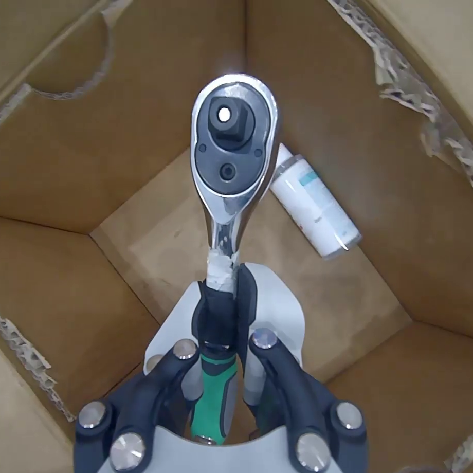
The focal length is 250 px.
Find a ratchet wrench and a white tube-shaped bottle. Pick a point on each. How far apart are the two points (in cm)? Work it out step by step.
Ratchet wrench: at (234, 150), depth ≈ 8.6 cm
White tube-shaped bottle: at (313, 206), depth ≈ 21.8 cm
Offset across the image ≈ 7.3 cm
Depth offset = 21.8 - 8.6 = 13.2 cm
Total distance = √(offset across the image² + depth offset²) = √(7.3² + 13.2²) = 15.1 cm
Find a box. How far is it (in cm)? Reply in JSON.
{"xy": [38, 154], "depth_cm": 14.6}
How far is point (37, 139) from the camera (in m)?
0.138
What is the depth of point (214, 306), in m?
0.115
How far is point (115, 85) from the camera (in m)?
0.146
